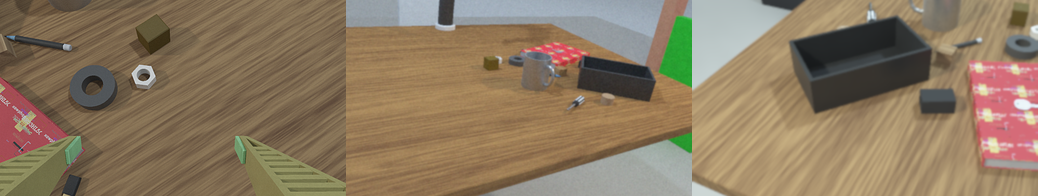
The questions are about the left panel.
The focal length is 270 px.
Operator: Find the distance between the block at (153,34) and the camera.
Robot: 40.7cm
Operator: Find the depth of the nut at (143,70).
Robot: 42.0cm
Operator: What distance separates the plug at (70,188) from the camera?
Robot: 36.3cm
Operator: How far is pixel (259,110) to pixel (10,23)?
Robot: 43.6cm
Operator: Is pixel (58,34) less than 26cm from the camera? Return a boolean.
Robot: false
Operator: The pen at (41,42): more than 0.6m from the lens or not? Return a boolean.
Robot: false
